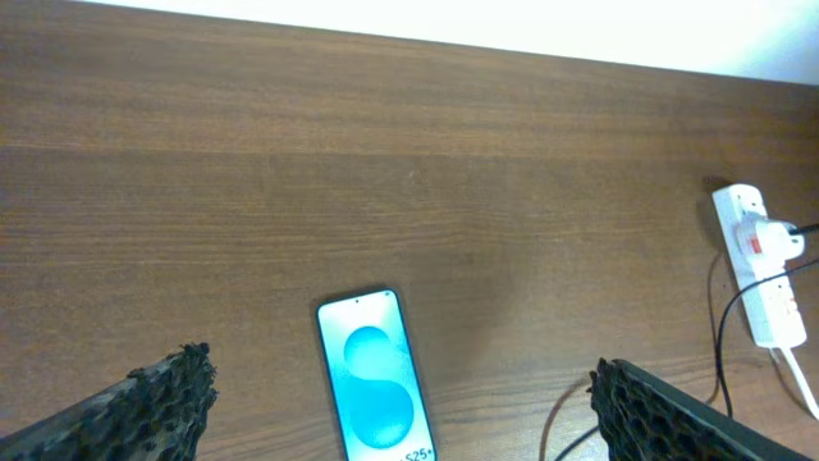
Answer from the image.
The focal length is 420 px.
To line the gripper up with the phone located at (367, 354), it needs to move 0.037 m to the left.
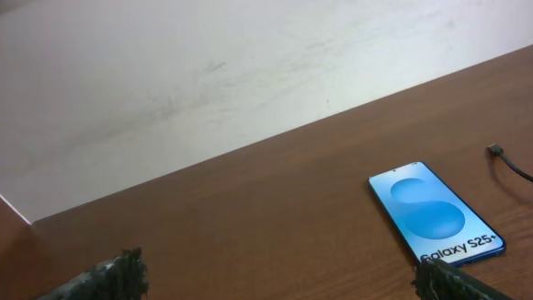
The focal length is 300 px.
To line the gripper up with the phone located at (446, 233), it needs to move 0.155 m to the right.
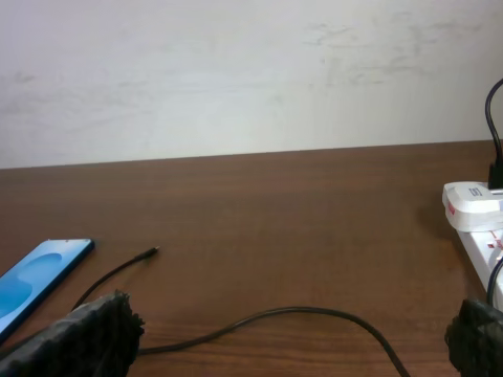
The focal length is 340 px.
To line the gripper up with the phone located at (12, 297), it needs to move 0.298 m to the left.
